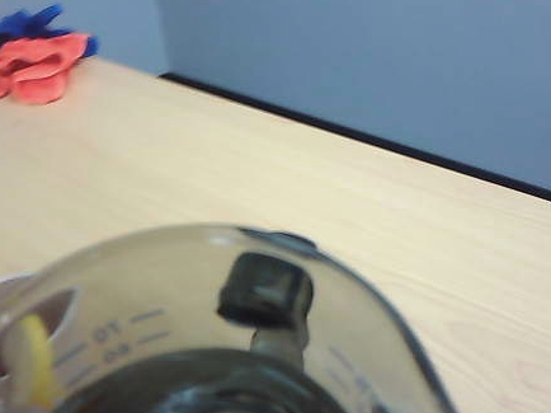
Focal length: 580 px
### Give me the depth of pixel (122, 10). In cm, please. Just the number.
220.0

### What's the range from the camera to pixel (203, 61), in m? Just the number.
2.338

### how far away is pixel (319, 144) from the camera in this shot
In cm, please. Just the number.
63.0

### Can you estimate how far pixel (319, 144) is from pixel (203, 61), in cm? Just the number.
181.8

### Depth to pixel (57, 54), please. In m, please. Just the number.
0.787

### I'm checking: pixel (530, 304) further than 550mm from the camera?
nope

